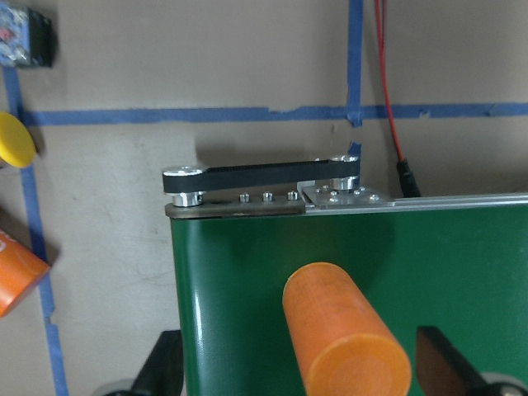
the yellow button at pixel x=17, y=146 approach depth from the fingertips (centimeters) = 10
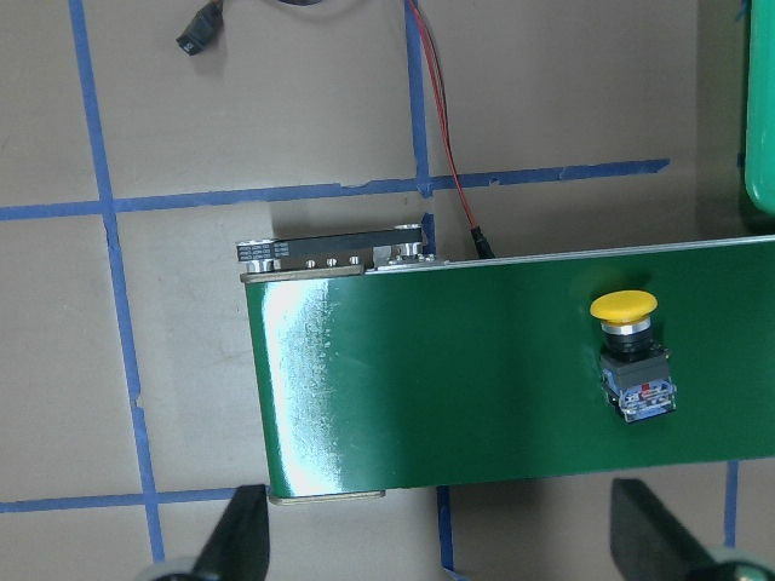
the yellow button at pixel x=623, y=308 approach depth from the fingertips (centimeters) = 19
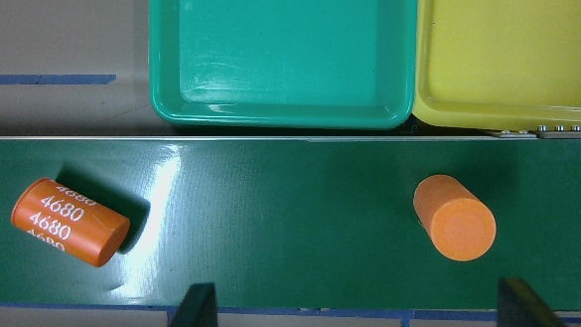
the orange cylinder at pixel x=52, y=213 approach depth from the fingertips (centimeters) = 22
